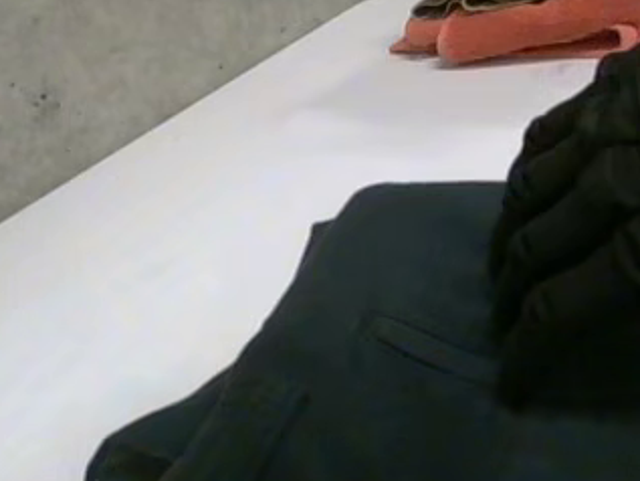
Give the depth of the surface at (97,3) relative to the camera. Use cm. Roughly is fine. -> 72 cm
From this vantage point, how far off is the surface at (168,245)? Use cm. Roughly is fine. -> 53 cm
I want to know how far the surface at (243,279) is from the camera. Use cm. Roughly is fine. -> 45 cm
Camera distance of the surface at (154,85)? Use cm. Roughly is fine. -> 78 cm
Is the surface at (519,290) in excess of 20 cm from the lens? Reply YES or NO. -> YES
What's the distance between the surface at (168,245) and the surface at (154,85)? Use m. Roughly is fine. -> 0.30 m
